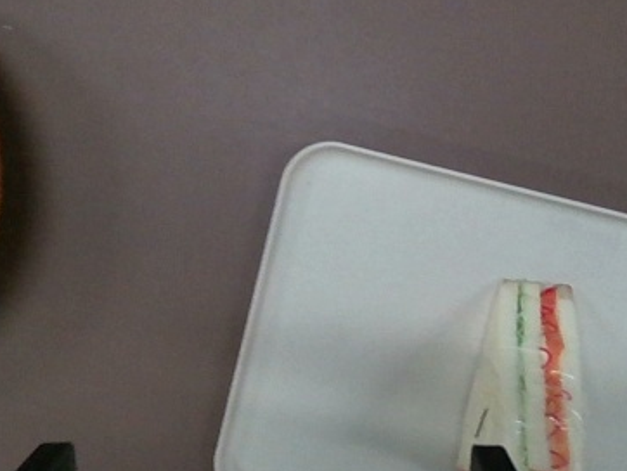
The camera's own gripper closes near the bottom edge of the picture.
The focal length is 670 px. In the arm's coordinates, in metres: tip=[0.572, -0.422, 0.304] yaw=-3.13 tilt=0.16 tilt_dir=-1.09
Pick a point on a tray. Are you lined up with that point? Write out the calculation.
Tray: at (359, 316)
Where the gripper would land: (340, 302)
Gap right in the picture ≈ 0.012 m
Gap up in the picture ≈ -0.009 m
Picture right, in the arm's axes = (cos(yaw), sin(yaw)) = (cos(-3.13), sin(-3.13)) = (-1.000, -0.012)
Picture up, in the arm's axes = (-sin(yaw), cos(yaw)) = (0.012, -1.000)
Move = gap right * picture right + gap up * picture up = 0.012 * (-1.000, -0.012) + (-0.009) * (0.012, -1.000) = (-0.012, 0.009) m
Target = tip + move = (0.572, -0.422) + (-0.012, 0.009) = (0.560, -0.413) m
Distance to move = sqrt((-0.012)^2 + 0.009^2) = 0.015 m
Lined up (within 0.02 m)? 0.015 < 0.02, so yes
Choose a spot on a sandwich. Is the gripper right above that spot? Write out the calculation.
Sandwich: at (532, 374)
Where the gripper would land: (340, 302)
Gap right in the picture ≈ 0.123 m
Gap up in the picture ≈ -0.042 m
Picture right, in the arm's axes = (cos(yaw), sin(yaw)) = (cos(-3.13), sin(-3.13)) = (-1.000, -0.012)
Picture up, in the arm's axes = (-sin(yaw), cos(yaw)) = (0.012, -1.000)
Move = gap right * picture right + gap up * picture up = 0.123 * (-1.000, -0.012) + (-0.042) * (0.012, -1.000) = (-0.124, 0.041) m
Target = tip + move = (0.572, -0.422) + (-0.124, 0.041) = (0.448, -0.381) m
Distance to move = sqrt((-0.124)^2 + 0.041^2) = 0.131 m
Lined up (within 0.02 m)? 0.131 >= 0.02, so no
